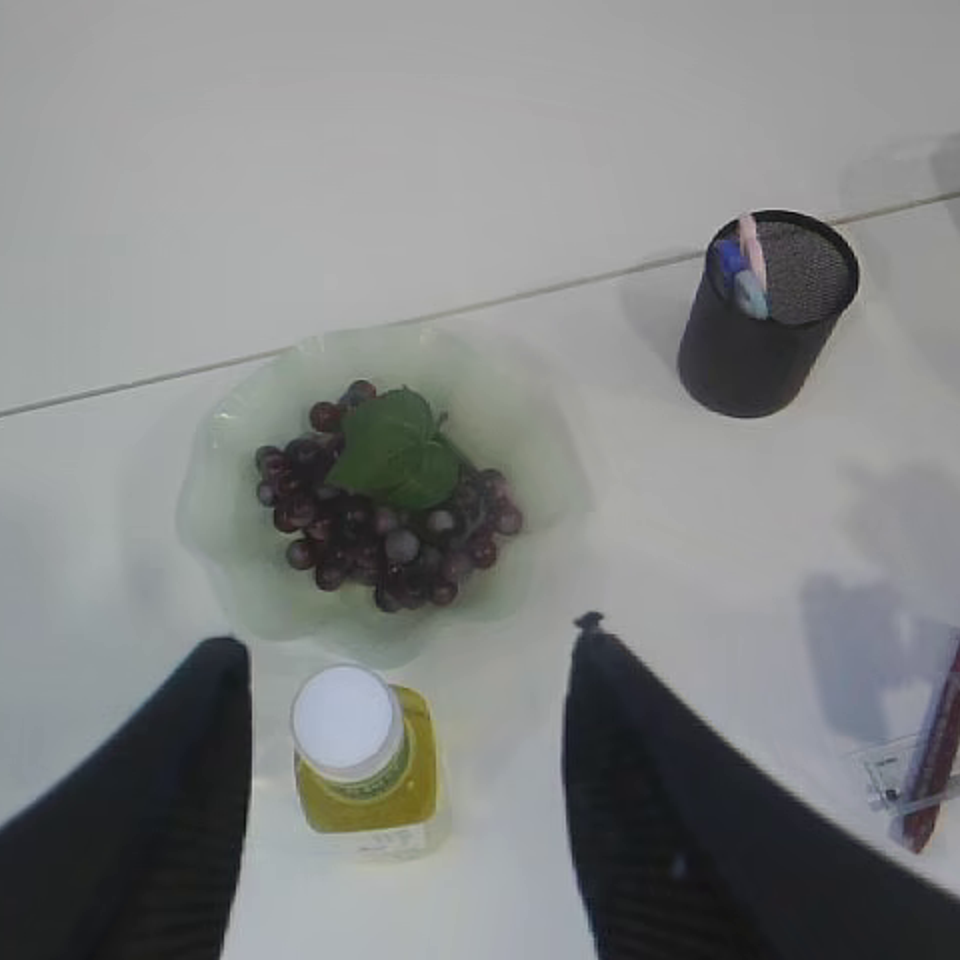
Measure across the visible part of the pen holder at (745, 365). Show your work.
Actual size ≈ 12.7 cm
Edge pixels: (704, 405), (813, 219)
Size in pixels = sqrt((813 - 704)^2 + (405 - 219)^2) = 216 px
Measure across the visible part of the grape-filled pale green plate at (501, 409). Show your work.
Actual size ≈ 19.9 cm
Edge pixels: (335, 334), (417, 639)
Size in pixels = sqrt((417 - 335)^2 + (639 - 334)^2) = 316 px
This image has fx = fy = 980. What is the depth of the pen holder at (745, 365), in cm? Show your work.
Distance from the camera = focal length * actual size / size in pixels = 980 * 12.7 / 216 = 57.6 cm
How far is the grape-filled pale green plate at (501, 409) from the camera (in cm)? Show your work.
Distance from the camera = focal length * actual size / size in pixels = 980 * 19.9 / 316 = 61.7 cm
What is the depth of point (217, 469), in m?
0.60
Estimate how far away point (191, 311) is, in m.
0.70
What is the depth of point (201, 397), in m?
0.67
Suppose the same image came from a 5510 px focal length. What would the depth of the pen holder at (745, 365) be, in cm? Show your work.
Distance from the camera = focal length * actual size / size in pixels = 5510 * 12.7 / 216 = 324.0 cm
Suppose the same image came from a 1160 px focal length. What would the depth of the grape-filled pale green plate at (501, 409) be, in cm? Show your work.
Distance from the camera = focal length * actual size / size in pixels = 1160 * 19.9 / 316 = 73.1 cm
